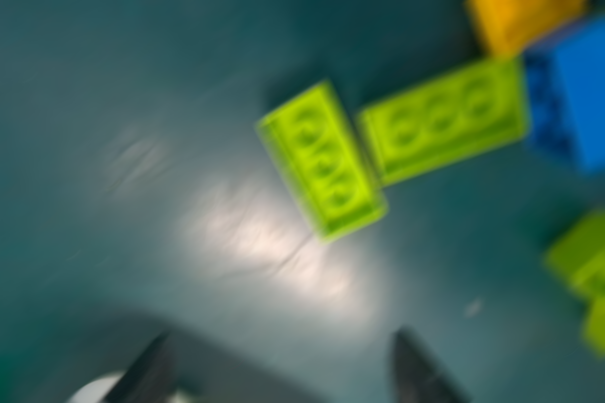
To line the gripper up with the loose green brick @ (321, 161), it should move 0.8 inches right and 0.7 inches up.
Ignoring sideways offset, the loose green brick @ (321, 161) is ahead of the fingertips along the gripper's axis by 2.8 inches.
